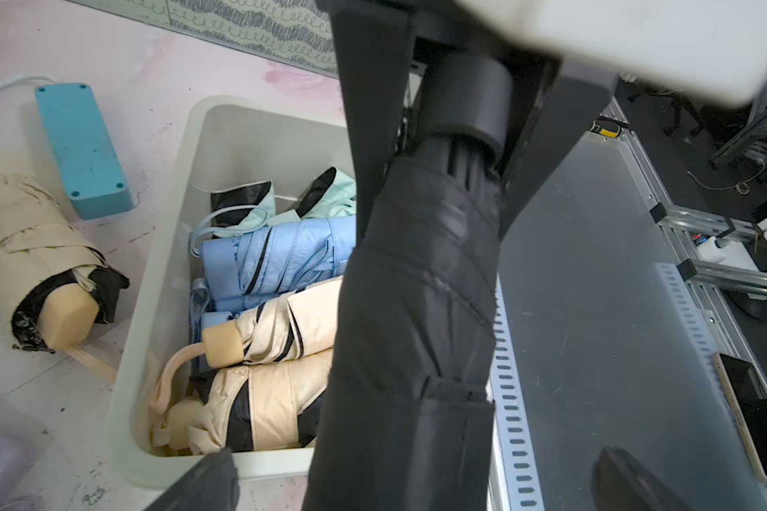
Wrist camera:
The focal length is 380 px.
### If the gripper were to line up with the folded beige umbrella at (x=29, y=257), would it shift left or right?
I'm going with left.

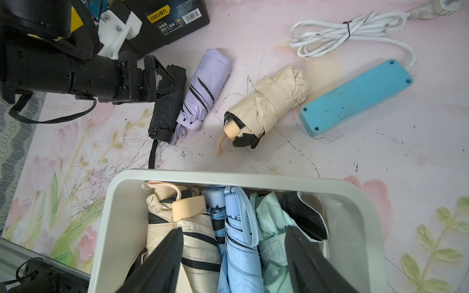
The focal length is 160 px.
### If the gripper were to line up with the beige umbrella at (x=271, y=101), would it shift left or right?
I'm going with right.

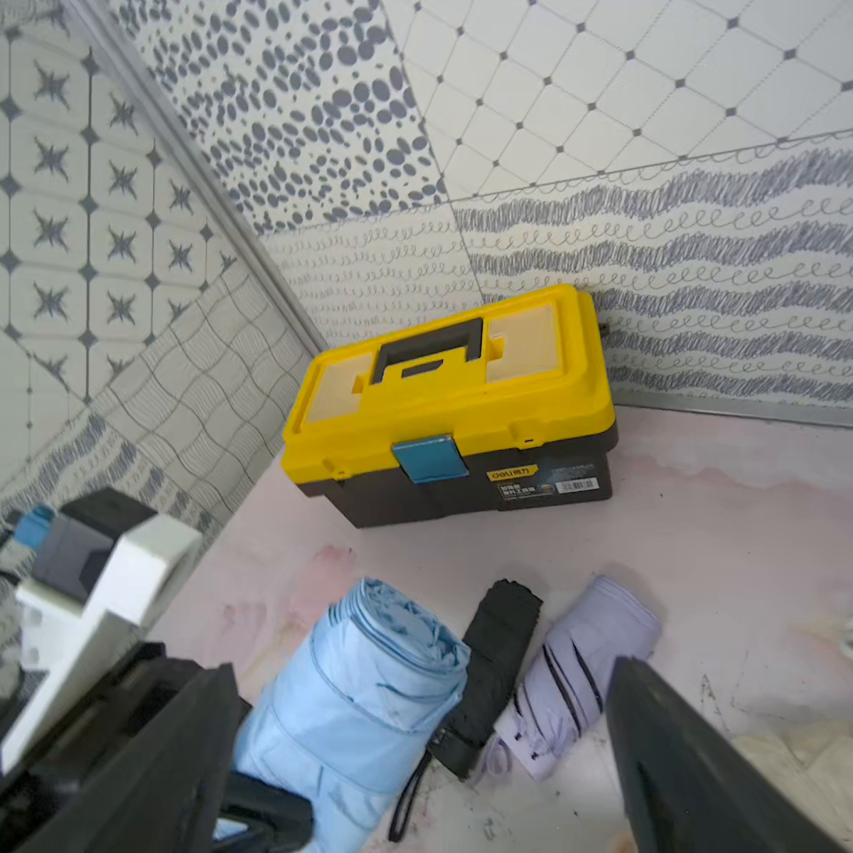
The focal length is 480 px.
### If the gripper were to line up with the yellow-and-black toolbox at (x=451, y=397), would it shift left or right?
I'm going with right.

